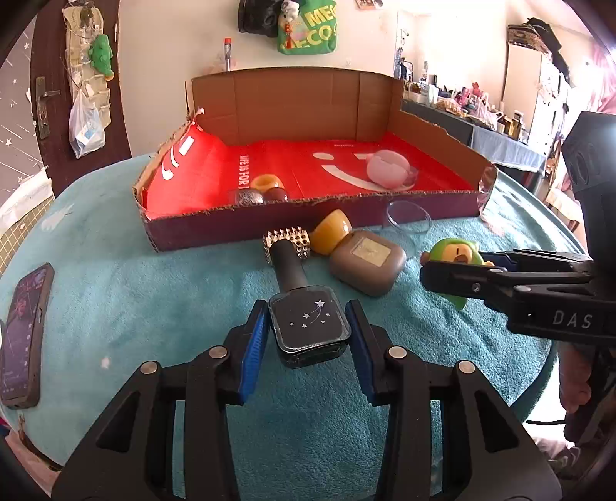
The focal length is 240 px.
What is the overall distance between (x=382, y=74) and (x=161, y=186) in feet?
1.287

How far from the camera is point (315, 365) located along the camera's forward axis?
0.388 ft

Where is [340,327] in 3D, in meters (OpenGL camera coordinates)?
(0.015, -0.036, -0.101)

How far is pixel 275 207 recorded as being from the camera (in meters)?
0.166

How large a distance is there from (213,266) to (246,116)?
0.289 meters

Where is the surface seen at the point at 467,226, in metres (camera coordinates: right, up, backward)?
(0.184, 0.023, -0.225)

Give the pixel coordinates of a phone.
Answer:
(25,335)

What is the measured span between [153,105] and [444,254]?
1584mm

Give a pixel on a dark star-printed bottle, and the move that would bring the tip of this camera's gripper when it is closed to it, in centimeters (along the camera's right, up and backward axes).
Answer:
[308,323], offset (0.1, 0.0, 2.8)

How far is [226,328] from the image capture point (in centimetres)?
13.3

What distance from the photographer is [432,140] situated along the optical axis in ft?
0.962

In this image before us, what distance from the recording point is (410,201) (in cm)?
19.1

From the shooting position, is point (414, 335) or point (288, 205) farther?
point (288, 205)

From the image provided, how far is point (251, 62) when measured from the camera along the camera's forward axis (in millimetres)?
1020

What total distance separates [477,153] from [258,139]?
0.338 meters

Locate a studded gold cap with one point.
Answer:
(286, 240)

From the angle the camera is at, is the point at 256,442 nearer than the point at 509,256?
Yes

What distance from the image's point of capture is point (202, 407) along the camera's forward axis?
0.051 meters

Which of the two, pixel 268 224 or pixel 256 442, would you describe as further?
pixel 268 224

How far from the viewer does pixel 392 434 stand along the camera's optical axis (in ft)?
0.147
